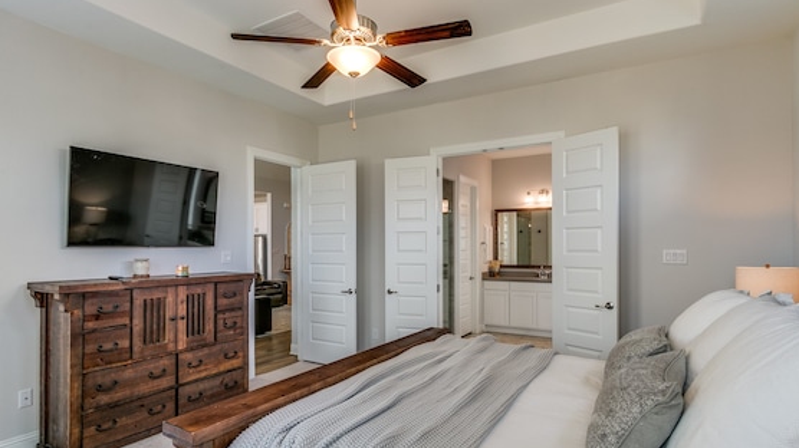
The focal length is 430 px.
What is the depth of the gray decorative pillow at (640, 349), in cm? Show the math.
Endpoints: (606, 360), (667, 333)
Physical size ≈ 28.4 cm
Size in the image = √((667 - 606)² + (360 - 333)²) = 67 px
Depth = focal length · physical size / size in the image = 430 · 28.4 / 67 = 182.3 cm
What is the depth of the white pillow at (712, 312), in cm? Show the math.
Endpoints: (671, 345), (743, 291)
Physical size ≈ 40.0 cm
Size in the image = √((743 - 671)² + (345 - 291)²) = 90 px
Depth = focal length · physical size / size in the image = 430 · 40.0 / 90 = 191.1 cm
